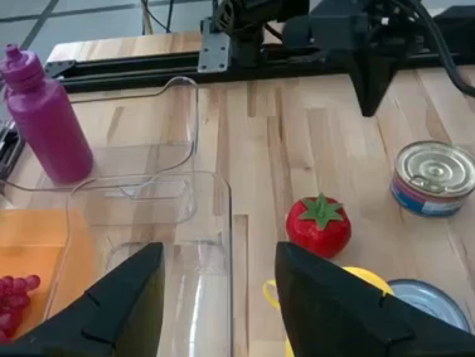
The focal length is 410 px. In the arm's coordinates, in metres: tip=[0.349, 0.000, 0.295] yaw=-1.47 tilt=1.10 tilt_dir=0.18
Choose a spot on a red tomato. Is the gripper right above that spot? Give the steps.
Red tomato: pixel (316, 223)
Where the gripper would land: below the picture
Offset right in the picture ≈ 0.084 m
Offset up in the picture ≈ 0.188 m
Picture right, in the arm's axes = (cos(yaw), sin(yaw)) = (cos(-1.47), sin(-1.47)) = (0.101, -0.995)
Picture up, in the arm's axes = (-sin(yaw), cos(yaw)) = (0.995, 0.101)
Move = offset right × picture right + offset up × picture up = 0.084 × (0.101, -0.995) + 0.188 × (0.995, 0.101) = (0.196, -0.065) m
New position = tip + move = (0.349, 0.000) + (0.196, -0.065) = (0.545, -0.065) m
Distance to move = √(0.196² + (-0.065)²) = 0.206 m
Lined up (within 0.02 m)? 0.206 ≥ 0.02, so no
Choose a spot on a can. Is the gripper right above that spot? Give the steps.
Can: pixel (437, 175)
Where the gripper would land: below the picture
Offset right in the picture ≈ 0.232 m
Offset up in the picture ≈ 0.252 m
Picture right, in the arm's axes = (cos(yaw), sin(yaw)) = (cos(-1.47), sin(-1.47)) = (0.101, -0.995)
Picture up, in the arm's axes = (-sin(yaw), cos(yaw)) = (0.995, 0.101)
Move = offset right × picture right + offset up × picture up = 0.232 × (0.101, -0.995) + 0.252 × (0.995, 0.101) = (0.274, -0.205) m
New position = tip + move = (0.349, 0.000) + (0.274, -0.205) = (0.623, -0.205) m
Distance to move = √(0.274² + (-0.205)²) = 0.342 m
Lined up (within 0.02 m)? 0.342 ≥ 0.02, so no
